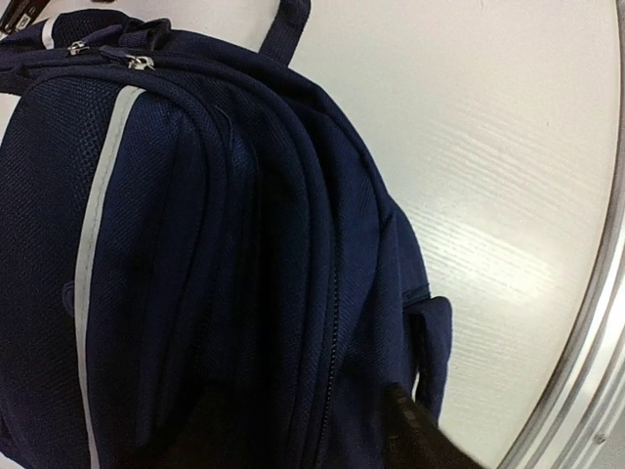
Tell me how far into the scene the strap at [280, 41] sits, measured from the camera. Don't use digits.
Nine inches.
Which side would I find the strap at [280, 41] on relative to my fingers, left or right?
Left.
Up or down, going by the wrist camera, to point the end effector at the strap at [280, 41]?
Up.
